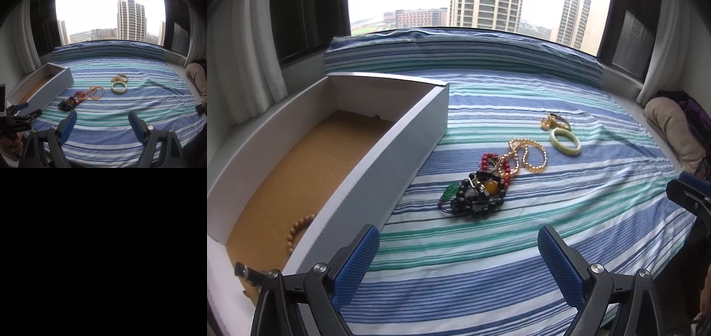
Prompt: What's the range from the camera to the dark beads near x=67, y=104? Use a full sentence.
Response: The photo places the dark beads near x=67, y=104 at a depth of 31.9 cm.

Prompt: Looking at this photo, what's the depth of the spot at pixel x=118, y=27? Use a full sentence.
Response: Relative to the camera, the spot at pixel x=118, y=27 sits at a depth of 63.5 cm.

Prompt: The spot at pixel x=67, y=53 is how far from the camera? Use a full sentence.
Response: The scene depth at the spot at pixel x=67, y=53 is 68.9 cm.

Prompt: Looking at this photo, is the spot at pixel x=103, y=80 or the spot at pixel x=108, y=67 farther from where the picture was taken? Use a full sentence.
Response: For the spot at pixel x=103, y=80 versus the spot at pixel x=108, y=67, the deeper object is the spot at pixel x=108, y=67.

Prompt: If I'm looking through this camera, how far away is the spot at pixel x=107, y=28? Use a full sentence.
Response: The photo places the spot at pixel x=107, y=28 at a depth of 66.2 cm.

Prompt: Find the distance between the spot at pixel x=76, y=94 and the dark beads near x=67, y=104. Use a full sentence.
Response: From the spot at pixel x=76, y=94 to the dark beads near x=67, y=104 it is 6.9 cm.

